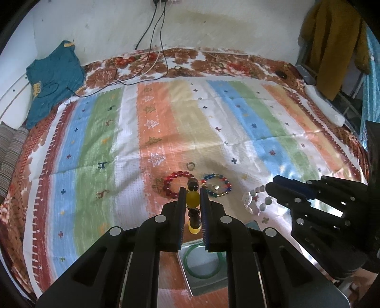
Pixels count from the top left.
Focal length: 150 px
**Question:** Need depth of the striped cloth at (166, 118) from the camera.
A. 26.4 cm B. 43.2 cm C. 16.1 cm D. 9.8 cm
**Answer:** B. 43.2 cm

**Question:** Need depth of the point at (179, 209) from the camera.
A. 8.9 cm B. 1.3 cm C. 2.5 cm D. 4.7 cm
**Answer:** A. 8.9 cm

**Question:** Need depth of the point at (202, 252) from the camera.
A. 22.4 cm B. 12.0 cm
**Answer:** A. 22.4 cm

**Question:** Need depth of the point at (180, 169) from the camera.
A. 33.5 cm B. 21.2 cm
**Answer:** A. 33.5 cm

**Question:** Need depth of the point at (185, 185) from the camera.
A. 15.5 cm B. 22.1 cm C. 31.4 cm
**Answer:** C. 31.4 cm

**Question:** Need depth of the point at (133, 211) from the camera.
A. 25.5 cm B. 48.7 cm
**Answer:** A. 25.5 cm

